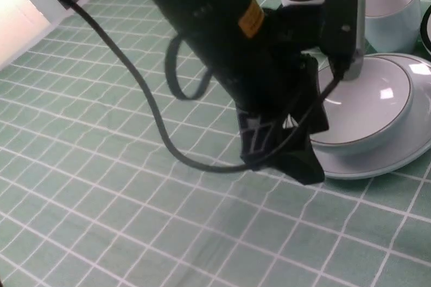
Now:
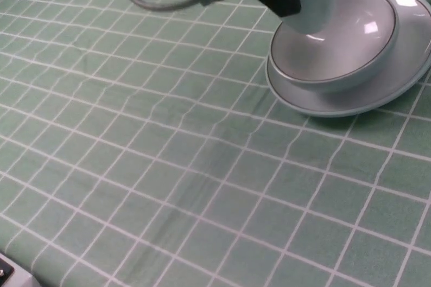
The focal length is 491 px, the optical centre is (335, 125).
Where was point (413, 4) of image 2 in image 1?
[428, 72]
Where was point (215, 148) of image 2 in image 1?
[232, 206]
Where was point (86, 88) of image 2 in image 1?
[109, 143]
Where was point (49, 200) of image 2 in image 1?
[67, 254]
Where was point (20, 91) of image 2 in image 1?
[45, 145]
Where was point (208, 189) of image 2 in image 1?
[223, 247]
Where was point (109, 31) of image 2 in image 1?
[134, 88]
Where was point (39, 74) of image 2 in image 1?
[64, 128]
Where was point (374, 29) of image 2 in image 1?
[390, 94]
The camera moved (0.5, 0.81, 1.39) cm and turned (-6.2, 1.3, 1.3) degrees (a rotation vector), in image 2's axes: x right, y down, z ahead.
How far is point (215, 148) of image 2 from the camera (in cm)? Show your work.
Match in image 1: (232, 206)
Lens distortion: small
Without the rotation = (232, 206) rotated by (6.2, -1.3, -1.3) degrees = (223, 155)
Parallax in x = 223 − 215 = 8 px, too small to triangulate
Estimated depth ≈ 49.4 cm
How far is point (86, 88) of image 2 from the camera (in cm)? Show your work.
Match in image 1: (109, 143)
Lens distortion: small
Without the rotation = (109, 143) rotated by (6.2, -1.3, -1.3) degrees = (95, 95)
Parallax in x = 95 − 86 = 9 px, too small to triangulate
Estimated depth ≈ 62.6 cm
